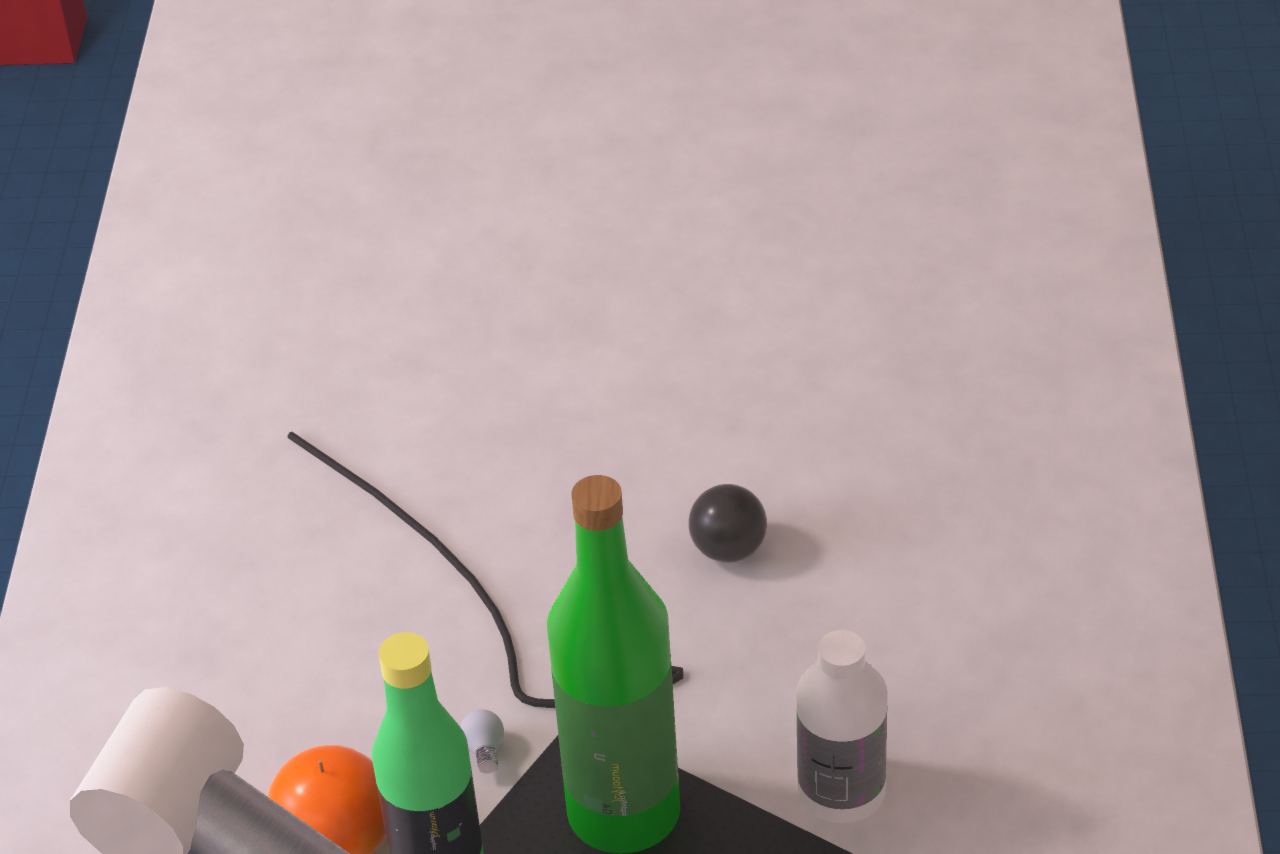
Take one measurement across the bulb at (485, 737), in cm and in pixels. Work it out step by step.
True size ≈ 4.3 cm
Edge pixels: (476, 710), (496, 767)
Apparent size = √((496 − 476)² + (767 − 710)²) = 60 px
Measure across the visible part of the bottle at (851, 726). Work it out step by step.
True size ≈ 5.7 cm
Edge pixels: (797, 726), (886, 726)
Apparent size = 886 − 797 = 89 px
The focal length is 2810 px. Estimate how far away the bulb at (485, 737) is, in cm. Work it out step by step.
Distance from the camera = focal length × true size ÷ apparent size = 2810 × 4.3 ÷ 60 = 201.4 cm
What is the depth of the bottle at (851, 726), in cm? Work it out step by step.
Distance from the camera = focal length × true size ÷ apparent size = 2810 × 5.7 ÷ 89 = 180.0 cm
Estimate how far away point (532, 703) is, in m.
1.94
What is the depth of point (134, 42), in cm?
376.7
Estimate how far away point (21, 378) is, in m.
3.30
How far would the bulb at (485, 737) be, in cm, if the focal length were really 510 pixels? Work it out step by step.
Distance from the camera = focal length × true size ÷ apparent size = 510 × 4.3 ÷ 60 = 36.5 cm
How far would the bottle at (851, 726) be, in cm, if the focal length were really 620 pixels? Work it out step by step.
Distance from the camera = focal length × true size ÷ apparent size = 620 × 5.7 ÷ 89 = 39.7 cm
